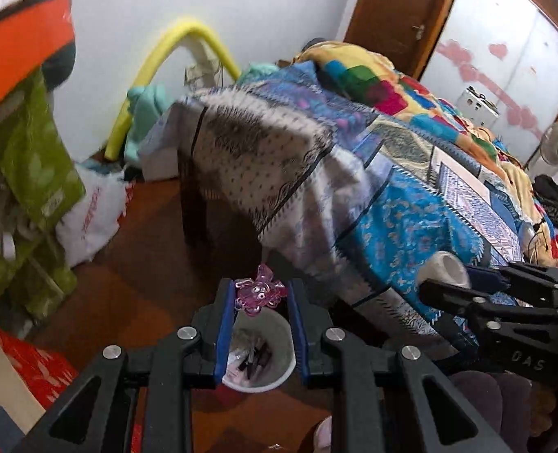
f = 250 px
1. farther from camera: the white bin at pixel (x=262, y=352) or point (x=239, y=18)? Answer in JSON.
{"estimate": "point (x=239, y=18)"}
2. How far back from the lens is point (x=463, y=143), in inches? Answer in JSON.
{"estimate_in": 23.4}
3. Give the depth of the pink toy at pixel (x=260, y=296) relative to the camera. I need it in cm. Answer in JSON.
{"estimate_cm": 11.8}
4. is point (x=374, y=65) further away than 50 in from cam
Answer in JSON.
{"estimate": false}
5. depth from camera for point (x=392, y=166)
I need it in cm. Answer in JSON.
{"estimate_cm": 42.9}
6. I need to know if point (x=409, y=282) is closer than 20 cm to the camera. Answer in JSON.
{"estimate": false}
